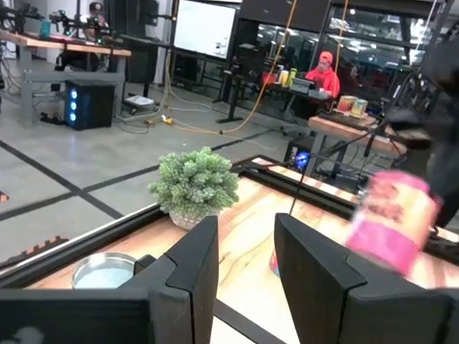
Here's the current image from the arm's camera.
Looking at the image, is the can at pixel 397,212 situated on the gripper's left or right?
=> Right for the can at pixel 397,212.
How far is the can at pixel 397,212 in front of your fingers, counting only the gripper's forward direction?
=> Something like 160 mm.
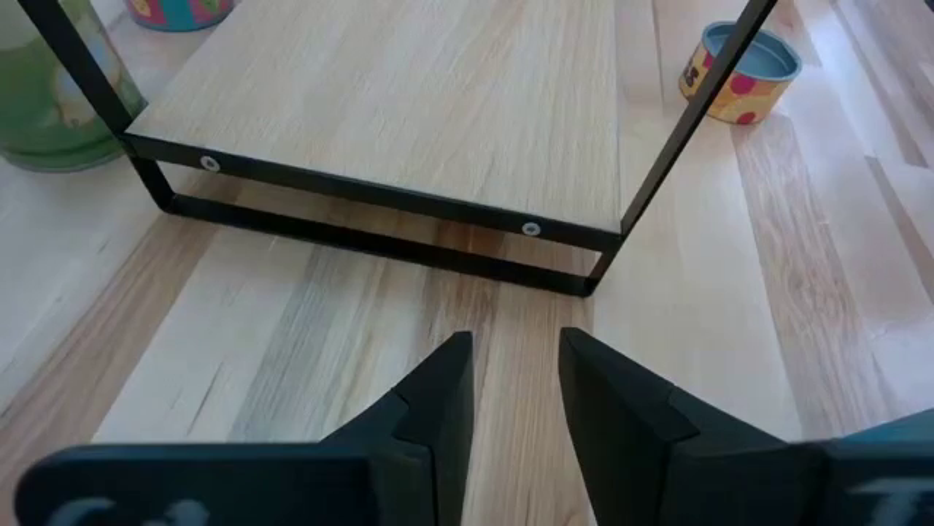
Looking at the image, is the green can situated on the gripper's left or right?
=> Left for the green can.
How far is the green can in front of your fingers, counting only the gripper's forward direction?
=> Something like 126 mm.
